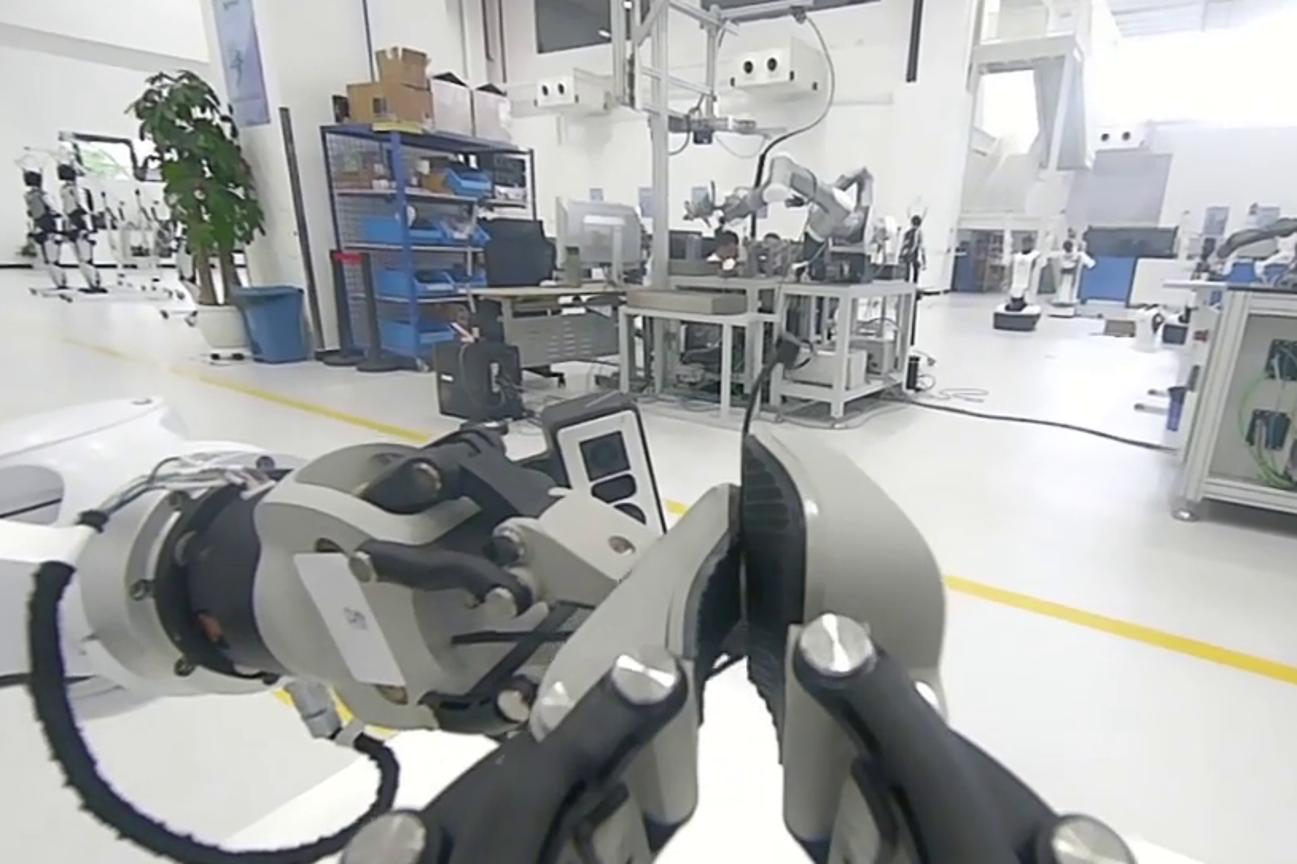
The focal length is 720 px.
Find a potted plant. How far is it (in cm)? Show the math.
Location: (212, 193)
Opposite edges: (173, 220), (257, 194)
Span in the image = sqrt((257 - 173)^2 + (220 - 194)^2) = 88 px
Physical span ≈ 50.2 cm
Distance from the camera = focal length * physical span / span in the image = 720 * 50.2 / 88 = 410.7 cm
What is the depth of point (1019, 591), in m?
2.165
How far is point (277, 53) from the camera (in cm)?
352.1
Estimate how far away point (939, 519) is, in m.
2.682
